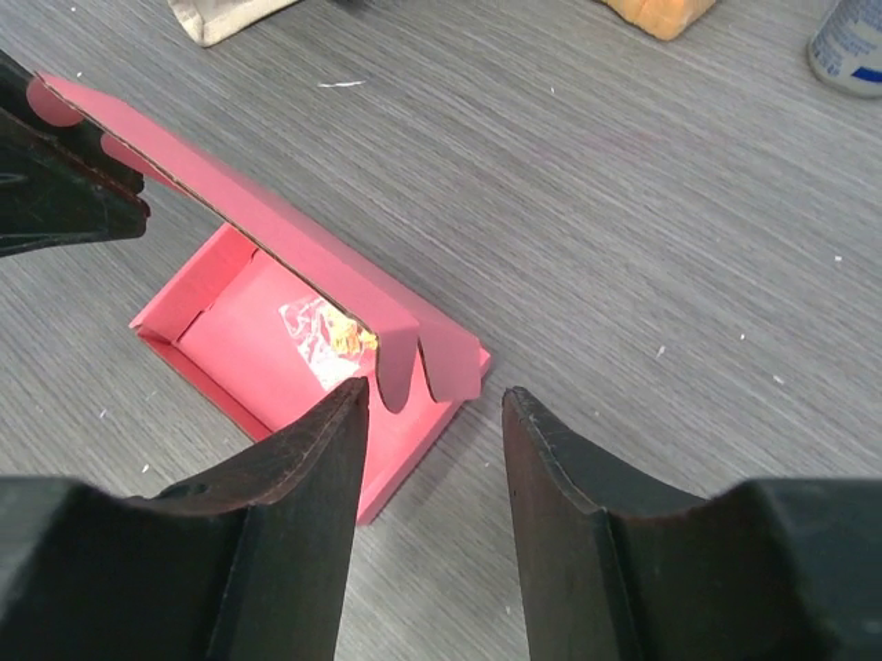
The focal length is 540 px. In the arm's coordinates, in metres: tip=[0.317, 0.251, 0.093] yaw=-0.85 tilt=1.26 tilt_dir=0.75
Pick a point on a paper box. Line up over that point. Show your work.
Paper box: at (277, 313)
Where the gripper would land: (433, 395)
Offset right in the image ~ -0.078 m
Offset up in the image ~ 0.059 m
Image right, in the arm's axes = (cos(yaw), sin(yaw)) = (cos(-0.85), sin(-0.85)) = (0.660, -0.751)
Image up, in the arm's axes = (-sin(yaw), cos(yaw)) = (0.751, 0.660)
Move = offset right * image right + offset up * image up = -0.078 * (0.660, -0.751) + 0.059 * (0.751, 0.660) = (-0.007, 0.098) m
Goal = tip + move = (0.317, 0.251) + (-0.007, 0.098) = (0.310, 0.349) m
Length of the move = sqrt((-0.007)**2 + 0.098**2) = 0.098 m
Lined up already (within 0.02 m)? 0.098 >= 0.02, so no
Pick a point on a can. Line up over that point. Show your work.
Can: at (846, 44)
Where the gripper would land: (433, 395)
Offset right in the image ~ 0.181 m
Offset up in the image ~ 0.171 m
Image right, in the arm's axes = (cos(yaw), sin(yaw)) = (cos(-0.85), sin(-0.85)) = (0.660, -0.751)
Image up, in the arm's axes = (-sin(yaw), cos(yaw)) = (0.751, 0.660)
Move = offset right * image right + offset up * image up = 0.181 * (0.660, -0.751) + 0.171 * (0.751, 0.660) = (0.248, -0.023) m
Goal = tip + move = (0.317, 0.251) + (0.248, -0.023) = (0.565, 0.228) m
Length of the move = sqrt(0.248**2 + (-0.023)**2) = 0.249 m
Lined up already (within 0.02 m)? 0.249 >= 0.02, so no
